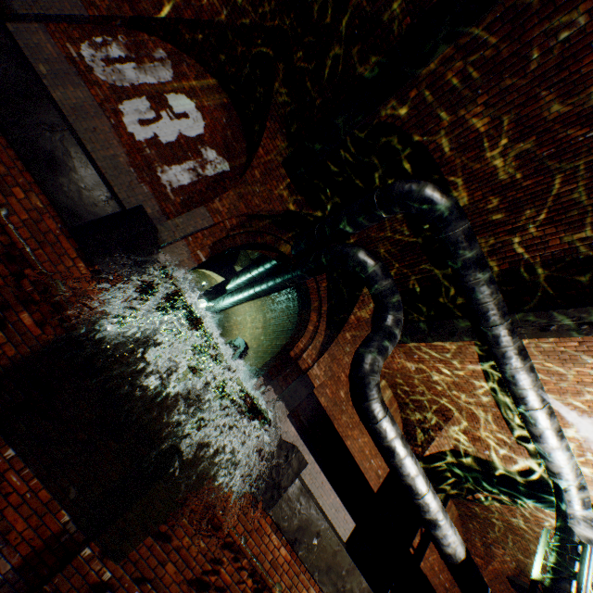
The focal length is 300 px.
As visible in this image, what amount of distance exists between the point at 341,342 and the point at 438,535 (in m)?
4.69

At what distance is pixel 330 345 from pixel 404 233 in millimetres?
3616

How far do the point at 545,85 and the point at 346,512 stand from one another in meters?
10.0

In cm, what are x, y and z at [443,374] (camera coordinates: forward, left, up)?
(795, -394, -210)

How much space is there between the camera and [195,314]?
1695 centimetres

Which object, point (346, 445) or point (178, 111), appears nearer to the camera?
point (178, 111)

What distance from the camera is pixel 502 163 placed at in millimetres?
4867

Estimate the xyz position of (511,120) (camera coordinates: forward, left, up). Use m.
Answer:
(4.50, -3.27, 2.66)

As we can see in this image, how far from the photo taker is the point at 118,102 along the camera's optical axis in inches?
261

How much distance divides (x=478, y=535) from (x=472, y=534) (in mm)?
243

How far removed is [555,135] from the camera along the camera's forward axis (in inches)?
169

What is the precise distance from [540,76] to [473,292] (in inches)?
129

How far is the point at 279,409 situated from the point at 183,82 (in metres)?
8.64

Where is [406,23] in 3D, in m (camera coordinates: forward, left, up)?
(4.57, -1.69, 4.20)

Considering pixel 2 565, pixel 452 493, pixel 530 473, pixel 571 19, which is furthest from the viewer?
pixel 452 493

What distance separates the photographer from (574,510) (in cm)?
631

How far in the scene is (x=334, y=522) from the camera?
26.1ft

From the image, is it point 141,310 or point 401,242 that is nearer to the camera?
point 141,310

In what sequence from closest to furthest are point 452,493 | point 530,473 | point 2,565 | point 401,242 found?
1. point 2,565
2. point 401,242
3. point 530,473
4. point 452,493

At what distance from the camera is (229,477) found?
4.50 m

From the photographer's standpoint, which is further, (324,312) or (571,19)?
(324,312)

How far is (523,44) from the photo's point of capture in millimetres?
3920

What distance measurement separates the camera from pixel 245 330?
1415cm
